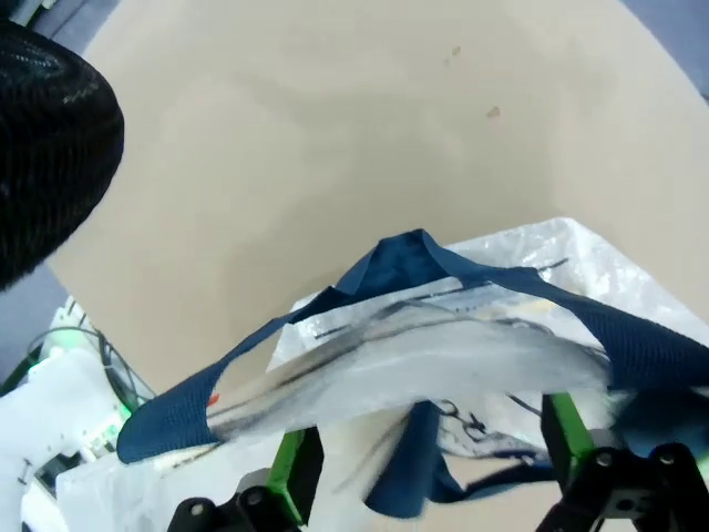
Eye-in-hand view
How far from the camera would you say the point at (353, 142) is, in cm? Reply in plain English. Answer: Looks like 30.9 cm.
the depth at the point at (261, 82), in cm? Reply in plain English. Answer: It's 29.2 cm away.
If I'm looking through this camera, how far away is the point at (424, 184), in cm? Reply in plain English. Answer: 31.9 cm or so.
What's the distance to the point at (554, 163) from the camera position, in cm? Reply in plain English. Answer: 31.8 cm, roughly.
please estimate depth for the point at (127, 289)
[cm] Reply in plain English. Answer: Roughly 33.0 cm.
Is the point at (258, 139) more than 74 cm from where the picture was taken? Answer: No
